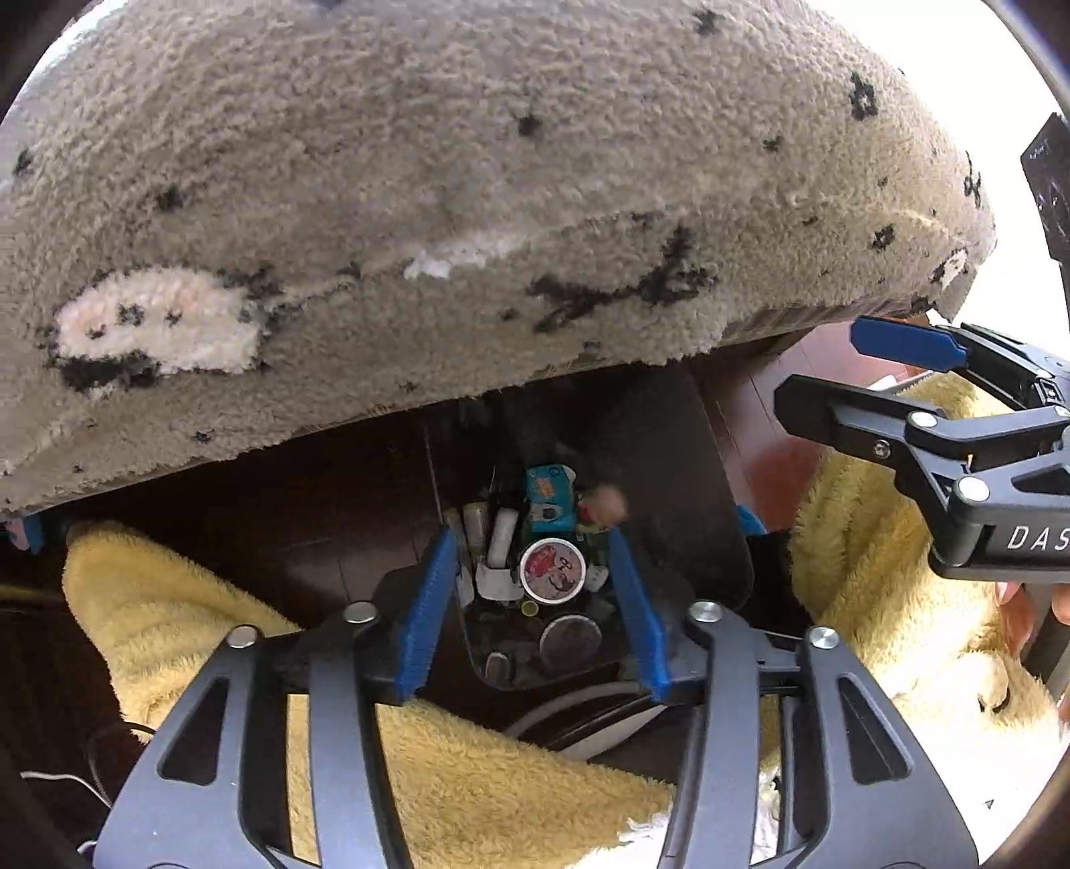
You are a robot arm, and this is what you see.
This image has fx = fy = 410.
If the gripper fingers can only open to 1.3 in, is the round printed lid at (552,570) narrow enough to fit between them? (Y/N)
Answer:
N
Camera directions only: what left/right, up/down and forward/back move takes the round printed lid at (552,570) to the pale tube at (503,535)? Use inches.
Answer:
left by 2 in, up by 1 in, forward by 0 in
